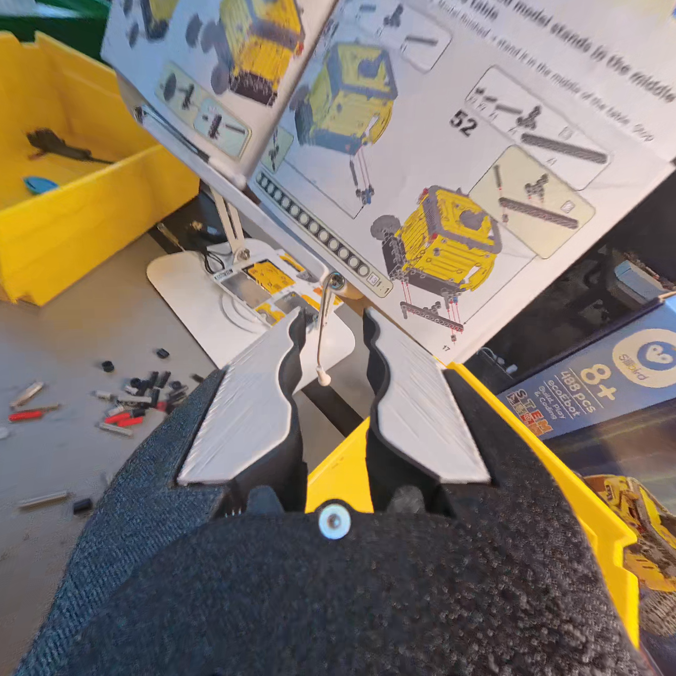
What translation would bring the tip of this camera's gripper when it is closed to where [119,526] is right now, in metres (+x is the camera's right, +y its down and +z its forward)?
(-0.042, 0.050, -0.099)

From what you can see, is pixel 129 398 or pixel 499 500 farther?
pixel 129 398

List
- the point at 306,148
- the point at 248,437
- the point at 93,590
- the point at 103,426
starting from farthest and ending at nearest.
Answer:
the point at 103,426 → the point at 306,148 → the point at 248,437 → the point at 93,590

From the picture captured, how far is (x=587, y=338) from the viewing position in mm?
256

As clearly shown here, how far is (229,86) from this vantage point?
0.566ft

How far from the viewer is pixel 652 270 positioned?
1352 millimetres

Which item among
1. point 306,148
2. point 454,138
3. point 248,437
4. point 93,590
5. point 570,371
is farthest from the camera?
point 570,371

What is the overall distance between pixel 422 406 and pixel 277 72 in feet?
0.680

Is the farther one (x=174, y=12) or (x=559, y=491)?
(x=174, y=12)

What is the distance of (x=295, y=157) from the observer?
0.171m

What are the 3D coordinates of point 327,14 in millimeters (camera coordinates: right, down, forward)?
(-6, -180, 158)

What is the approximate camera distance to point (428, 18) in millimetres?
141

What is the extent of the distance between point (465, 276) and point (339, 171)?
93mm

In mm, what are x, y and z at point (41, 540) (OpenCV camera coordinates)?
(-189, 129, 180)

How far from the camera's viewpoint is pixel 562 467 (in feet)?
0.793

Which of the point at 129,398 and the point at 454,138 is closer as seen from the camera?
the point at 454,138

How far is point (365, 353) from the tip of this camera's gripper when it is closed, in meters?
0.226

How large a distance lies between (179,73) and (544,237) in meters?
0.240

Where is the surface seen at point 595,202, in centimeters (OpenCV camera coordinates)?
(12.1, -6.3, 13.3)

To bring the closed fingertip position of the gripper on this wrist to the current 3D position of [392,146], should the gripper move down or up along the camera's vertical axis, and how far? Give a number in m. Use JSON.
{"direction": "up", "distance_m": 0.089}

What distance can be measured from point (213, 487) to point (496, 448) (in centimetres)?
6.6

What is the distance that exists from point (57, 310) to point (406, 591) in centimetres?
35.5

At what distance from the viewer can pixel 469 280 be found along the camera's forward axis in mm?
154

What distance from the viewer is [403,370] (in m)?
0.094

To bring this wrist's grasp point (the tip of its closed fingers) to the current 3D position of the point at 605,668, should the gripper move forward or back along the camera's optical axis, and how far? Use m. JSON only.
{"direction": "back", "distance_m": 0.115}

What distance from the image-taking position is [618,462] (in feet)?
0.800

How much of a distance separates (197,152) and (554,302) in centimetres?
228.6
